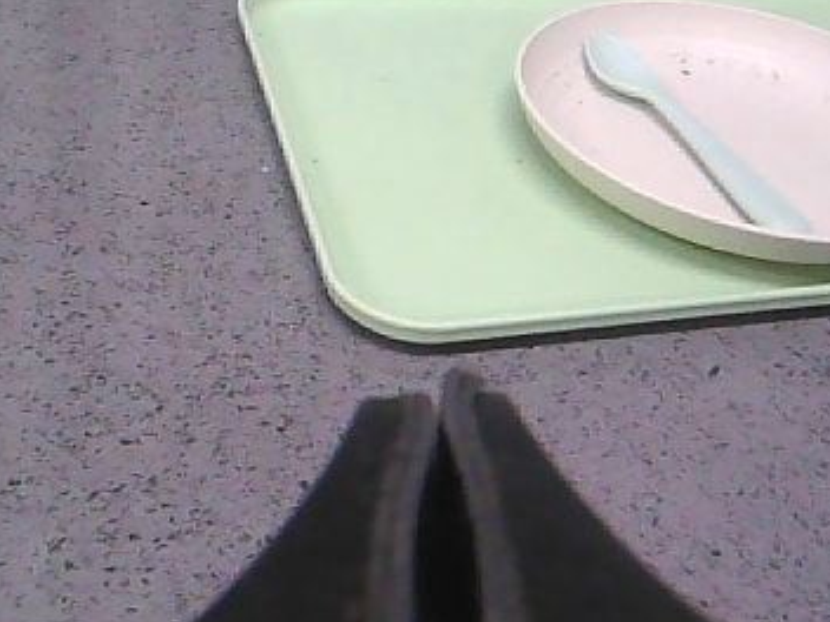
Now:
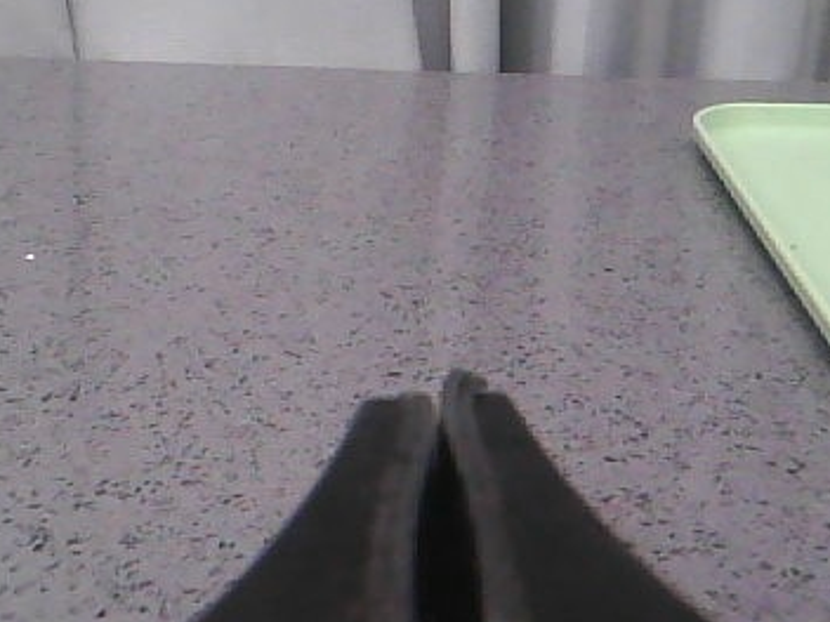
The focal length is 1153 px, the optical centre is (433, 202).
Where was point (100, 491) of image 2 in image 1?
out of view
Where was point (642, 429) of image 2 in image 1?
[158, 402]
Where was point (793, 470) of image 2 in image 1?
[282, 427]
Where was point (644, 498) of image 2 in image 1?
[152, 482]
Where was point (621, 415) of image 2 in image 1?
[141, 388]
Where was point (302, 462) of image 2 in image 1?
out of view
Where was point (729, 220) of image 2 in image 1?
[264, 125]
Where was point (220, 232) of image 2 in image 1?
out of view
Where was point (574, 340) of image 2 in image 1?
[104, 299]
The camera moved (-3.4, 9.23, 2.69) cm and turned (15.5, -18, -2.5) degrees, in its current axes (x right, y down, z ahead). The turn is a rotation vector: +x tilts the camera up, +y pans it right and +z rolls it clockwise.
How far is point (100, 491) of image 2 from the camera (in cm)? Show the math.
Match in image 1: out of view, so can't triangulate
Depth by eye ≈ 27.4 cm
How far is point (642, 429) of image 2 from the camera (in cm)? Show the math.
Match in image 1: (158, 402)
Lens distortion: small
Corrected for the turn = (158, 402) rotated by (-15.5, 18, 2.5) degrees = (504, 734)
Parallax in y = 734 - 429 = 305 px
Pixels from centre = 734 - 202 = 532 px
Depth = (focal length * move down - pixels from centre * move ahead) / parallax = (1153 * 9.23 - 532 * 2.69) / 305 = (10642.19 - 1431.08) / 305 = 9211.11 / 305 = 30.2 cm
